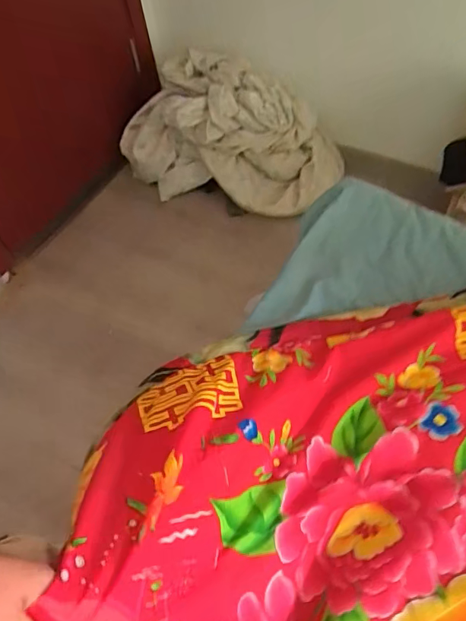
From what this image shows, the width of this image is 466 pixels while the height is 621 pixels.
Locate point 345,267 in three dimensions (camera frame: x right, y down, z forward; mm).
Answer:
(233, -85, 915)

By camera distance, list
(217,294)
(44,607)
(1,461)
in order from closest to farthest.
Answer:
1. (44,607)
2. (1,461)
3. (217,294)

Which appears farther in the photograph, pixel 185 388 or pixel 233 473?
pixel 185 388

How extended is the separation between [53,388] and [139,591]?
972 millimetres

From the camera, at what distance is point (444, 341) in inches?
27.64

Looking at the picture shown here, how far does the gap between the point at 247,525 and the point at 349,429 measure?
218 mm

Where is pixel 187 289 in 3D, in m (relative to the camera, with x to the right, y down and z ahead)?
(-0.133, -0.059, 1.389)

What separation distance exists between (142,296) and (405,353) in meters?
0.890

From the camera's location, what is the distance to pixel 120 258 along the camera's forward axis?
4.737 ft

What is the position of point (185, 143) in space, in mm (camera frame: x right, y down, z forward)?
(-138, -497, 1428)

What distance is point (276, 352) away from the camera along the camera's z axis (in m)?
0.723

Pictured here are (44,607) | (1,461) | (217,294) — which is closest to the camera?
(44,607)

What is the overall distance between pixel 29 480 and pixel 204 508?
0.792 m

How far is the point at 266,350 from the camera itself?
720 millimetres

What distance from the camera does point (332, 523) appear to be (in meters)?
0.569

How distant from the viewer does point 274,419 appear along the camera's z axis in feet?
2.019

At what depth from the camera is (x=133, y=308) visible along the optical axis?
1.384 meters

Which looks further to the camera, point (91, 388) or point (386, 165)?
point (386, 165)

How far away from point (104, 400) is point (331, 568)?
0.825 m

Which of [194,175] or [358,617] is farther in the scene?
[194,175]

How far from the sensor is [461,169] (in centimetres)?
119.9

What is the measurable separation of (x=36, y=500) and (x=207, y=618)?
0.759m

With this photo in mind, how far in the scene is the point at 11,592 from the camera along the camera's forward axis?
0.331m
